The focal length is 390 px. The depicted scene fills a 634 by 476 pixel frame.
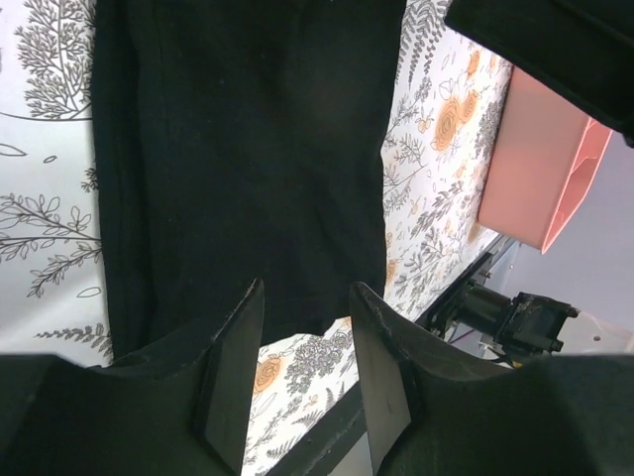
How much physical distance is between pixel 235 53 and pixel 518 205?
40.5 centimetres

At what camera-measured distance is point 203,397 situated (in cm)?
6.5

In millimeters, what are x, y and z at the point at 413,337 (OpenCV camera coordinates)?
(24, 22, 90)

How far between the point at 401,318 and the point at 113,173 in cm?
11.2

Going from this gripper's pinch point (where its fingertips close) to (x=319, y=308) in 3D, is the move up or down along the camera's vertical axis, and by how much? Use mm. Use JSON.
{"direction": "down", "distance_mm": 27}

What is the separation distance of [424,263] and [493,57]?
209 millimetres

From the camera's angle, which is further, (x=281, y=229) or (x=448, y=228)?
(x=448, y=228)

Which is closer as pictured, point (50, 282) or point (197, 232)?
point (50, 282)

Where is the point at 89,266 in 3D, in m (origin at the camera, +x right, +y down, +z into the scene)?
(-0.084, 0.009, 0.148)

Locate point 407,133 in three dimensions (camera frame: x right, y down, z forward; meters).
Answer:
(0.074, -0.081, 0.290)

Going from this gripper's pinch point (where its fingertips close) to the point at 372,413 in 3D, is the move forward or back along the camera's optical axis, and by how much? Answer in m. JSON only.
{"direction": "back", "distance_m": 0.058}

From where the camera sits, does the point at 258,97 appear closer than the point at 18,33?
No

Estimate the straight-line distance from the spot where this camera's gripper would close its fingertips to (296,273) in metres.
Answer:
0.09

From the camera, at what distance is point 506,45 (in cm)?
15.1

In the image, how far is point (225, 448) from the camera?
0.263 feet

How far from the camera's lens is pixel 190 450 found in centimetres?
6.5

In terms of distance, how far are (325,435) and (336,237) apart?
0.24 metres

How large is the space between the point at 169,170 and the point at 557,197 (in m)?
0.41

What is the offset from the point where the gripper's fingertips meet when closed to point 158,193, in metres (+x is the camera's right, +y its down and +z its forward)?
(-0.058, -0.037, 0.002)

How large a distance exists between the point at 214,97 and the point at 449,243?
366 mm

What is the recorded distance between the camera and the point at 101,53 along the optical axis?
123 mm

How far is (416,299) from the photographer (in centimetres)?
44.0

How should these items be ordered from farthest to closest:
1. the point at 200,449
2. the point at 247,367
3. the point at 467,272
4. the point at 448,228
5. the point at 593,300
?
1. the point at 593,300
2. the point at 467,272
3. the point at 448,228
4. the point at 247,367
5. the point at 200,449

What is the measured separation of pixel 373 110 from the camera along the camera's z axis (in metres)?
0.22

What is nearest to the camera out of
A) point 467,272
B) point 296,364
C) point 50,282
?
point 50,282

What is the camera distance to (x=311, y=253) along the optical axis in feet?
0.78

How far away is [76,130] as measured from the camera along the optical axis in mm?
128
